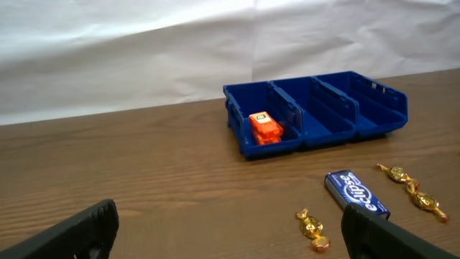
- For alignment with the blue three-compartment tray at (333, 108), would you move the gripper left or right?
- Right for the blue three-compartment tray.
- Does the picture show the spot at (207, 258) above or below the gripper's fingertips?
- The spot at (207, 258) appears below the gripper's fingertips in the picture.
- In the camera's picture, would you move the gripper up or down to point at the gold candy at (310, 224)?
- Direction: down.
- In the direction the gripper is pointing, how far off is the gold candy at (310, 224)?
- Approx. 13.0 cm.
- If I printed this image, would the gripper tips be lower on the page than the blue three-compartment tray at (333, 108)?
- Yes.
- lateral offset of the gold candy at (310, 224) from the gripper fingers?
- Should be 9.3 cm right.
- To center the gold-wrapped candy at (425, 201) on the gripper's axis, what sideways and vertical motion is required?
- The in-plane displacement from the gripper axis to the gold-wrapped candy at (425, 201) amounts to 24.2 cm right and 13.6 cm down.
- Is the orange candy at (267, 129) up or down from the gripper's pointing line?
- In the gripper's frame, pointing straight at the orange candy at (267, 129) requires the gripper to move down.
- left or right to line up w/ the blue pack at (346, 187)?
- Hmm, right.
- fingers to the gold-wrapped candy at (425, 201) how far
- I'd put it at 32.3 cm.
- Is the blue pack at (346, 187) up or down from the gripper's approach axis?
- In the gripper frame, pointing straight at the blue pack at (346, 187) requires the gripper to move down.
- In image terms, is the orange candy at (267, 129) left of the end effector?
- no
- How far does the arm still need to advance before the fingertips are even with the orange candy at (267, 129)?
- Around 28.8 cm forward.
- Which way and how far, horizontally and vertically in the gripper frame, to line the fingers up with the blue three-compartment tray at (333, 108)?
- The gripper should go 18.2 cm right and 8.6 cm down.
